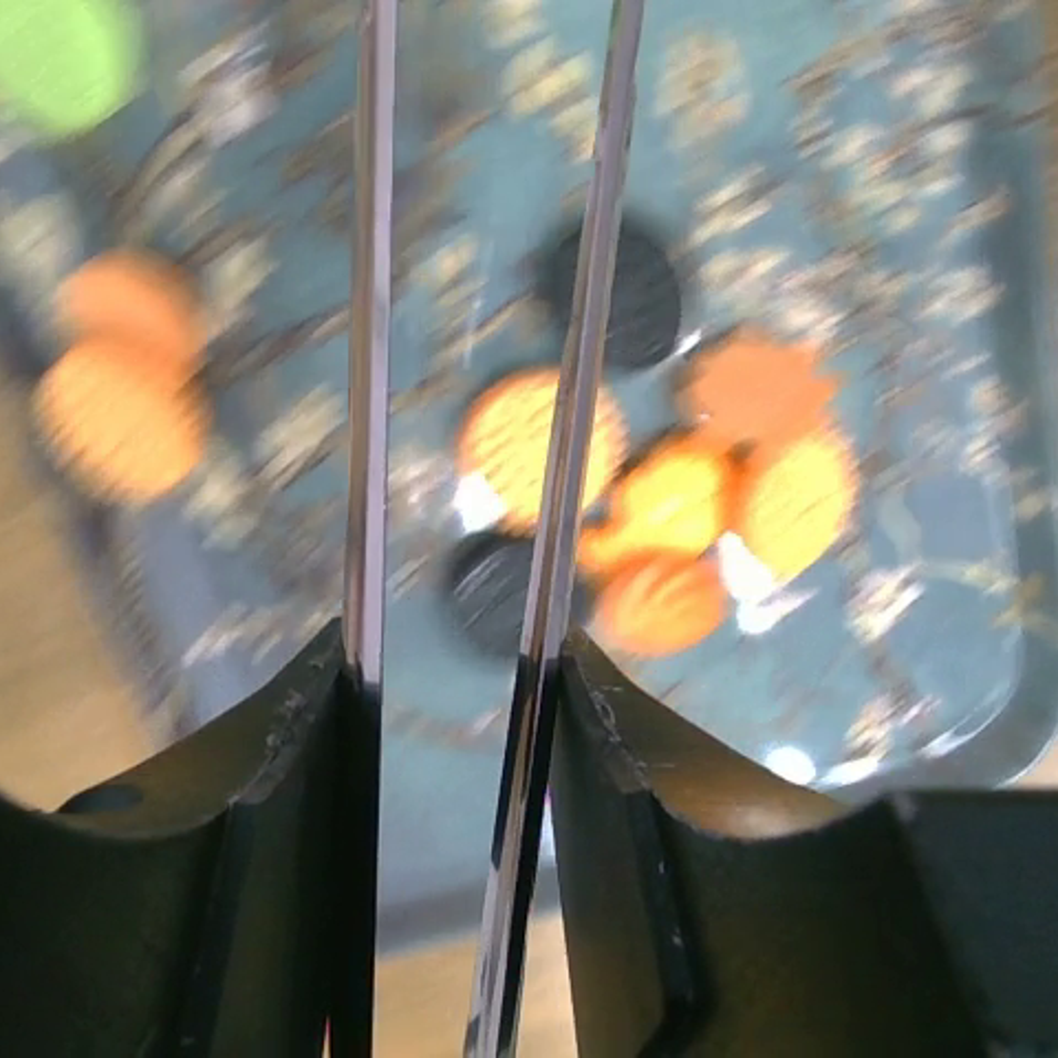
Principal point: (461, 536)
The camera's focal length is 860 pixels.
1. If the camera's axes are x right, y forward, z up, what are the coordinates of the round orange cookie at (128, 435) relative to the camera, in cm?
(-9.6, 24.8, 2.9)
